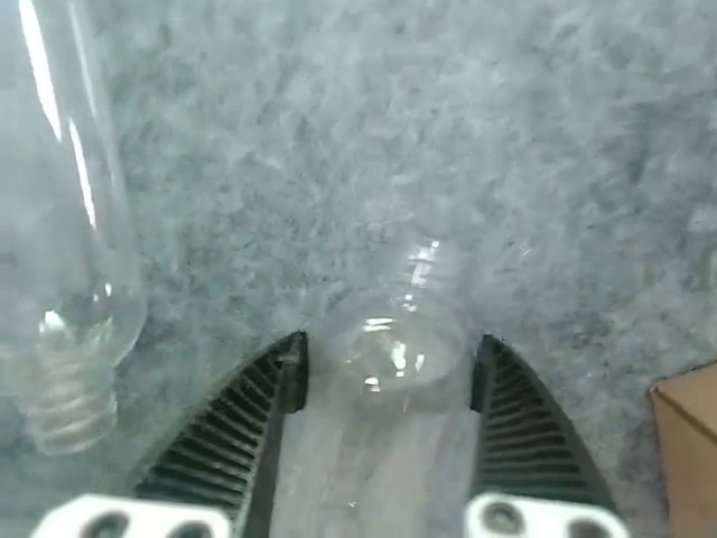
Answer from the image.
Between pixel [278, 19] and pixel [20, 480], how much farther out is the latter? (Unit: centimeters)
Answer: 3 cm
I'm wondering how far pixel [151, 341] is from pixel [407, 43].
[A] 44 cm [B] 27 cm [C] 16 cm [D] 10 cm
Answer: D
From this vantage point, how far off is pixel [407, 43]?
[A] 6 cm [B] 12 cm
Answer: B
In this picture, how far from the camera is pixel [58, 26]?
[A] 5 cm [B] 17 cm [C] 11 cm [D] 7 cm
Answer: C
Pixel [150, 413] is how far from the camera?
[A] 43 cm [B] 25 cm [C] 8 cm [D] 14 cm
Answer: D
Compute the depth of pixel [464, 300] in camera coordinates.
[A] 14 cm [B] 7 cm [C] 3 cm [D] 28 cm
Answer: A
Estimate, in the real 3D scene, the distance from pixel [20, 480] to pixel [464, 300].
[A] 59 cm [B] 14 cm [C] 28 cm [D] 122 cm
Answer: B
